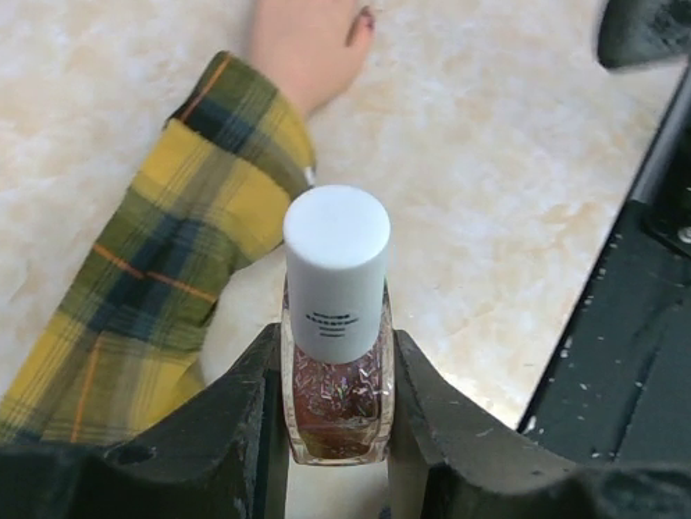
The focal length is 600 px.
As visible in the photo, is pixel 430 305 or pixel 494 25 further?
pixel 494 25

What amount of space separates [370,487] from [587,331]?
0.633 ft

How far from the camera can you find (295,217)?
0.09 m

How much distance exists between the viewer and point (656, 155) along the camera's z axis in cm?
50.1

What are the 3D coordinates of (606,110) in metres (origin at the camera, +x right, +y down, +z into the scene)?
(0.220, -0.125, 0.508)

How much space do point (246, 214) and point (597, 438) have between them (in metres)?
0.28

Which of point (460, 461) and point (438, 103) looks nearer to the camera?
point (460, 461)

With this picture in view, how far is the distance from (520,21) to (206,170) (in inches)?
12.90

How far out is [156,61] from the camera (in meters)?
0.42

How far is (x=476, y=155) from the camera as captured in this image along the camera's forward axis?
1.514 feet

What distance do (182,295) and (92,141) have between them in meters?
0.14

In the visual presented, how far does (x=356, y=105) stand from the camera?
0.45 m

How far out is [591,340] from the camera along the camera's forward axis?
1.407ft

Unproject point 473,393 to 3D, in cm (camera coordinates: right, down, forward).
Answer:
(8.4, 8.8, 39.7)

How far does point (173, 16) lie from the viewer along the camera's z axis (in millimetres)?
441

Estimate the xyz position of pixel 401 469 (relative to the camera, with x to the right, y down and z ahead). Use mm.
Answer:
(9, 35, 99)

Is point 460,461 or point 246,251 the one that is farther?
point 246,251

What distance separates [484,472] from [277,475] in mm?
50

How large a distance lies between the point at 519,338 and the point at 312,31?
10.13 inches

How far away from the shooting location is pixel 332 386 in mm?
105

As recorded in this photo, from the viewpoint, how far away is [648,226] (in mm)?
469

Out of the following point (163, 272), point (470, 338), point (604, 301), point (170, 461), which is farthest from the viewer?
point (604, 301)

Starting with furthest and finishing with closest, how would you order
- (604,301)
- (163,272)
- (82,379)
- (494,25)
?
(494,25) > (604,301) > (163,272) > (82,379)
